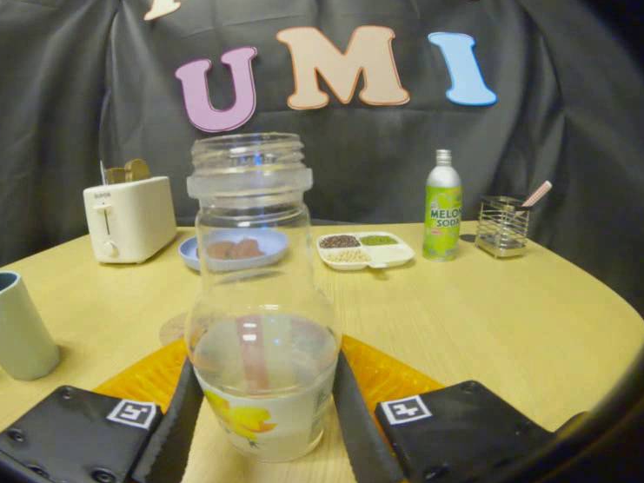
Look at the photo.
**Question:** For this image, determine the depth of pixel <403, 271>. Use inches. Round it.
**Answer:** 16

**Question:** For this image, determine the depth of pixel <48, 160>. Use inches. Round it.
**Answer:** 23

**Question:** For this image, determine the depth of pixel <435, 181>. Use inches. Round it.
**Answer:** 16

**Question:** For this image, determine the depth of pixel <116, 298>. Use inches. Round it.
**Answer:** 12

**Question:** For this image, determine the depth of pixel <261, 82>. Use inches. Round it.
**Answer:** 28

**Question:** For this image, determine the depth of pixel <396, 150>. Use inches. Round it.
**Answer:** 29

